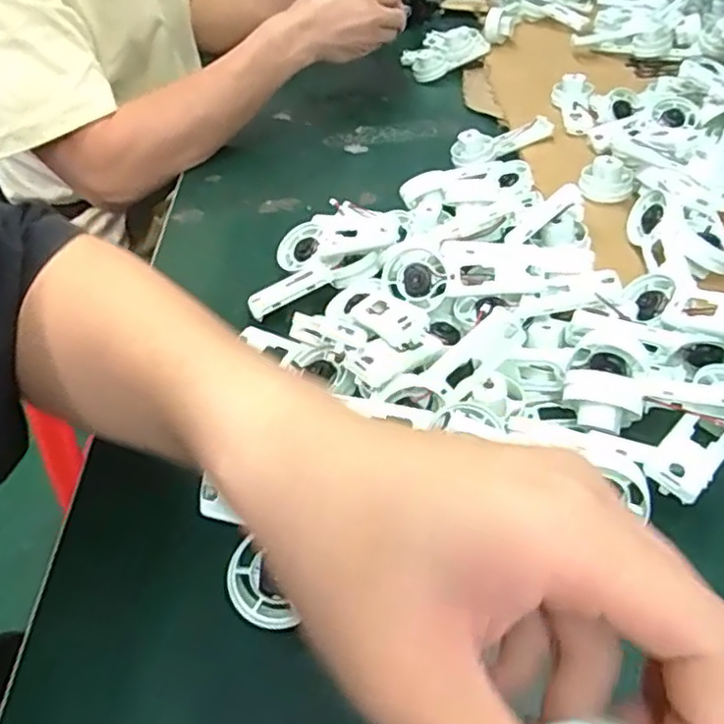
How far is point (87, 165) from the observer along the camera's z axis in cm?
60.3

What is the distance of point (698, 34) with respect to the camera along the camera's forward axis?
67.5 centimetres

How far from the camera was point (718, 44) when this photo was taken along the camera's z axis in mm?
627

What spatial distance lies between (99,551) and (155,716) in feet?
0.27

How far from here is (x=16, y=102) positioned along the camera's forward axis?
54.8cm

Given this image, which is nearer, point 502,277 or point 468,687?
point 468,687

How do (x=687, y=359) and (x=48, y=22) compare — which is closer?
(x=687, y=359)

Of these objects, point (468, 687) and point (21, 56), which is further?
point (21, 56)

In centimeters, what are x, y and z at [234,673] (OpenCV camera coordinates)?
(-5.0, 12.1, 29.6)

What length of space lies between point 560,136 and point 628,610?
0.53 metres

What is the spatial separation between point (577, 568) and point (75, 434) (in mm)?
987

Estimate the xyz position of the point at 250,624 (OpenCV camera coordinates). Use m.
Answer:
(-0.045, 0.105, 0.301)

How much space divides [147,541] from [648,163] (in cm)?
40.4

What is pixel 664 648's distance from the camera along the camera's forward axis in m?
0.16

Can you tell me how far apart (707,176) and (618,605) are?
40.7 centimetres

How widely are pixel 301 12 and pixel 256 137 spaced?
0.13m

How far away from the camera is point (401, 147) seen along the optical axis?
636mm

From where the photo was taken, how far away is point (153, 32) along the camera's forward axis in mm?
701

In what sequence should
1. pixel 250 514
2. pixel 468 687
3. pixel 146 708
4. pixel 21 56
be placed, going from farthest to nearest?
1. pixel 21 56
2. pixel 146 708
3. pixel 250 514
4. pixel 468 687

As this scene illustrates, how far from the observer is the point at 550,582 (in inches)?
6.44

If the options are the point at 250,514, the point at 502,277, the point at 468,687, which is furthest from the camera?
the point at 502,277

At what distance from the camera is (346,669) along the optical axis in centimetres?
17.3

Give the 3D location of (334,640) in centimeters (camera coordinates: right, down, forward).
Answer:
(-0.6, 6.5, 17.6)
